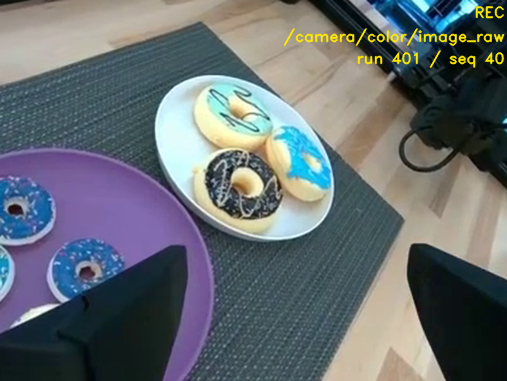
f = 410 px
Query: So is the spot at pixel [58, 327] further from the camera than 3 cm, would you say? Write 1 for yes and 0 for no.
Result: 1
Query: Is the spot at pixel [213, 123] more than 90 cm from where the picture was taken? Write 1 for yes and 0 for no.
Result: 0
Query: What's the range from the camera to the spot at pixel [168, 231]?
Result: 32.0 cm
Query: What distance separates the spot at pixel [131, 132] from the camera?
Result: 37.4 cm
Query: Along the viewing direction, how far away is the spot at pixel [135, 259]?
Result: 30.3 cm
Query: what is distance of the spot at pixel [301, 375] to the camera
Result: 32.5 cm
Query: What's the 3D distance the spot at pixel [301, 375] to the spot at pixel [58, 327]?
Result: 30.0 cm
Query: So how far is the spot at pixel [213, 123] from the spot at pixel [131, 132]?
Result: 7.5 cm
